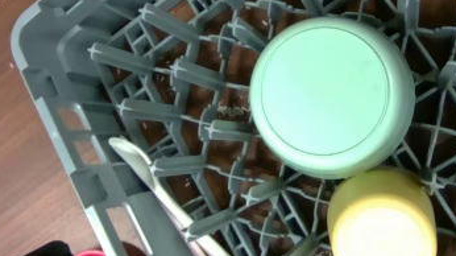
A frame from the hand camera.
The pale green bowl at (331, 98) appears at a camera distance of 27 cm.
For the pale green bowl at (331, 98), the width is 11 cm.
